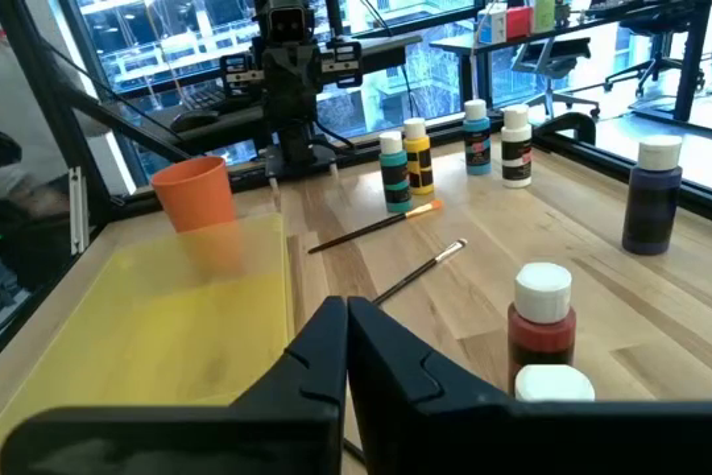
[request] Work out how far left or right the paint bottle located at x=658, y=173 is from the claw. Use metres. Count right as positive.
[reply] 0.274
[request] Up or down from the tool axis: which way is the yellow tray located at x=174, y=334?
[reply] down
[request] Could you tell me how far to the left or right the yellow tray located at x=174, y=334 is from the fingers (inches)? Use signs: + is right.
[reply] -5.8
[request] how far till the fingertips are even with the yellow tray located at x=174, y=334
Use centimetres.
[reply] 26.7
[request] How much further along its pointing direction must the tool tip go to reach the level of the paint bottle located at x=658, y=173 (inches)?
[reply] 9.7
